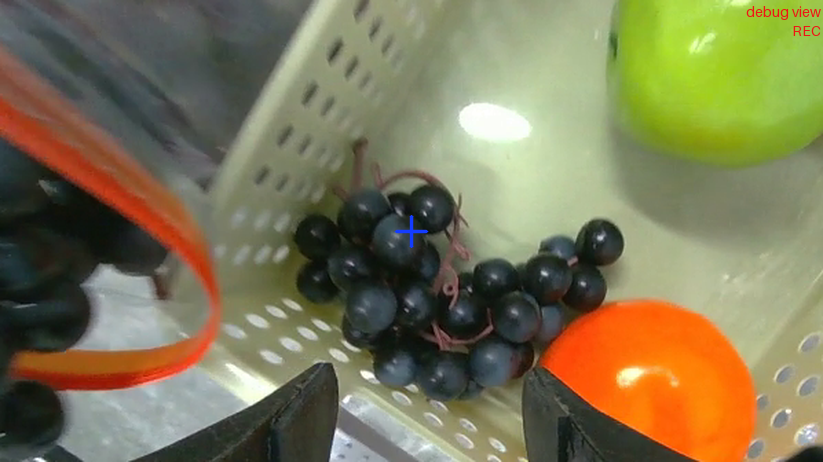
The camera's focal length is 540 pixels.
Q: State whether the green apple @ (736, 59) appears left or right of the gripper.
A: Right
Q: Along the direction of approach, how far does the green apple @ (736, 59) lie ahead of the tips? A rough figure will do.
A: 3 inches
